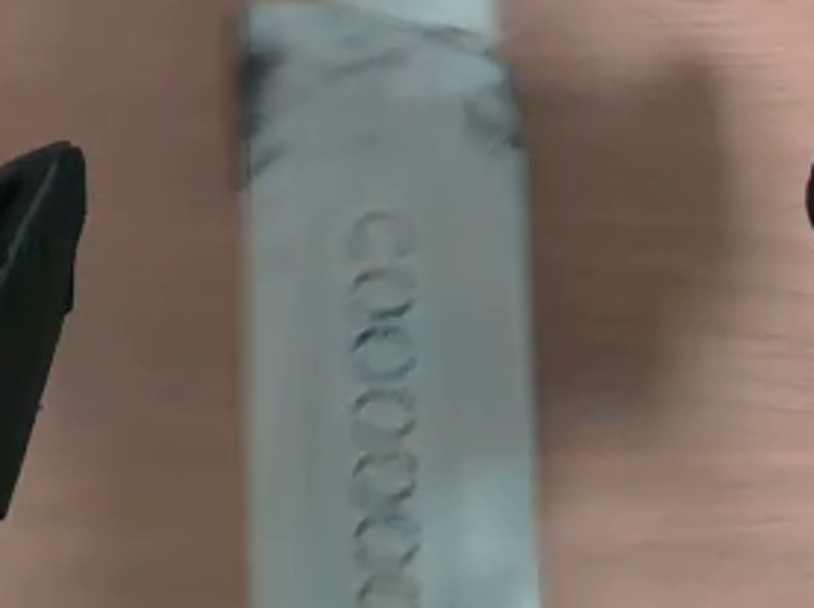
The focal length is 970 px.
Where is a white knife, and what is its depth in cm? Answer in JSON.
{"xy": [383, 157], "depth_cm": 17.5}
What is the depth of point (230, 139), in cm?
18.9
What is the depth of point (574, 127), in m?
0.195
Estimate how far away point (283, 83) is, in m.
0.178
